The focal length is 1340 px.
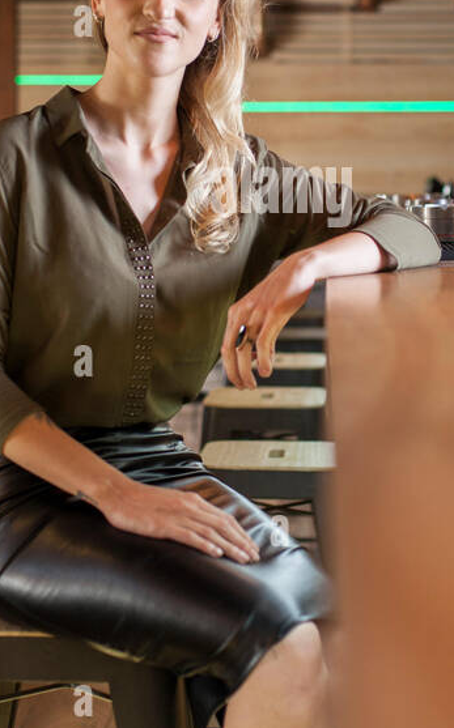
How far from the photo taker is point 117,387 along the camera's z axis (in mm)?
2046

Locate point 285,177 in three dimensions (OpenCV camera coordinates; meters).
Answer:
(0.10, -0.33, 2.34)

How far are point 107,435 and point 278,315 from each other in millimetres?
321

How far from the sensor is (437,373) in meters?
1.40

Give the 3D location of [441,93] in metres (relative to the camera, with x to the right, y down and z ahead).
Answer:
(1.50, -1.90, 9.22)

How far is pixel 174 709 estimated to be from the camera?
1658 millimetres

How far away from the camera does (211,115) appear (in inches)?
90.5

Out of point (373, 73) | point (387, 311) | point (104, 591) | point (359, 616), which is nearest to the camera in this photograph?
point (359, 616)

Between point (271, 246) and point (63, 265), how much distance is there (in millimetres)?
448

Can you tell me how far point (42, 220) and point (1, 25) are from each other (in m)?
7.42

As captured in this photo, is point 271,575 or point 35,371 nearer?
point 271,575

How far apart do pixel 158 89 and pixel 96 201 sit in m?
0.27

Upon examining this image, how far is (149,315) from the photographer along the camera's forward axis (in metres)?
2.05

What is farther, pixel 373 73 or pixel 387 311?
pixel 373 73

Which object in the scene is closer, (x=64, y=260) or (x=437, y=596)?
(x=437, y=596)

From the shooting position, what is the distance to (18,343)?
6.74 ft

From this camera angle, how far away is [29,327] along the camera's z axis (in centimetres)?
205

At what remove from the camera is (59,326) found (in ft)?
6.65

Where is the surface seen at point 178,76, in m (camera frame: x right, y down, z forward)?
(-0.08, -0.49, 2.26)

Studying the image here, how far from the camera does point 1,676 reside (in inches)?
67.2

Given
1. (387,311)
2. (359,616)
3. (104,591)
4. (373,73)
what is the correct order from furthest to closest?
(373,73) > (387,311) > (104,591) > (359,616)

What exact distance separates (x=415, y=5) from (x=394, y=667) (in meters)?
9.03

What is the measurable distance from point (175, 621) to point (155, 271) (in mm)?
662
